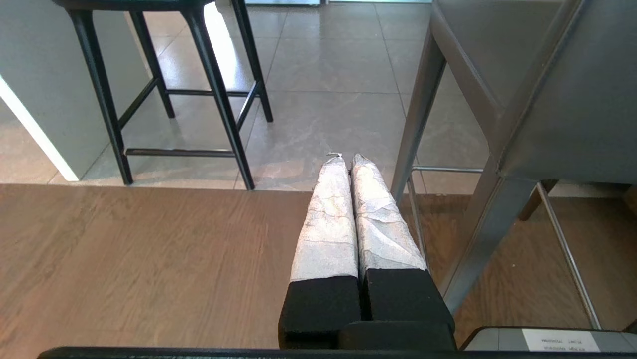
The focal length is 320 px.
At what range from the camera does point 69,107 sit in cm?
100.2

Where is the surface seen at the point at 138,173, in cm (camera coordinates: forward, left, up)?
(107.8, 61.1, 3.5)

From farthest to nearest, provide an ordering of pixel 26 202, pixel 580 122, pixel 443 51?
pixel 26 202
pixel 443 51
pixel 580 122

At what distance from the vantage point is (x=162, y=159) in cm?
112.8

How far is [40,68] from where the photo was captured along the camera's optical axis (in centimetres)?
89.7

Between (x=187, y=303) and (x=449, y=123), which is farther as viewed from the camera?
(x=449, y=123)

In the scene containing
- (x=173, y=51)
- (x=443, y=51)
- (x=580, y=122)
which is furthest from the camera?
(x=173, y=51)

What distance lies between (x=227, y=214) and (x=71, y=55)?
0.701m

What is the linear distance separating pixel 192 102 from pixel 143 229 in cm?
66.5

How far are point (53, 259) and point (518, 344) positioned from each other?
1.081 meters

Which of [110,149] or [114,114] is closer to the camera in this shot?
[114,114]

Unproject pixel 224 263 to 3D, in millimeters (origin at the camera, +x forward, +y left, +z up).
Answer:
(855, 255, -209)

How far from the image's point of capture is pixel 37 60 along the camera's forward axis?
0.889m

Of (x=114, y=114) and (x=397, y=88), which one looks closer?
(x=114, y=114)

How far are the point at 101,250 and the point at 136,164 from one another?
342mm

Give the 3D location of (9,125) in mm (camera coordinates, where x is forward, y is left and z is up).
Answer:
(1256, 1220, 231)

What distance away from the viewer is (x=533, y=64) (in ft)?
0.850

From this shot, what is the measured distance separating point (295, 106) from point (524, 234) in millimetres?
942

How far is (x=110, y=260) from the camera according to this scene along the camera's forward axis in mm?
858

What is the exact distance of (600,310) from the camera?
771mm

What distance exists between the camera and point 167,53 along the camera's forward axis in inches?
66.71

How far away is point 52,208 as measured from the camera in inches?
38.52

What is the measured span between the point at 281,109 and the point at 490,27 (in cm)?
105.5
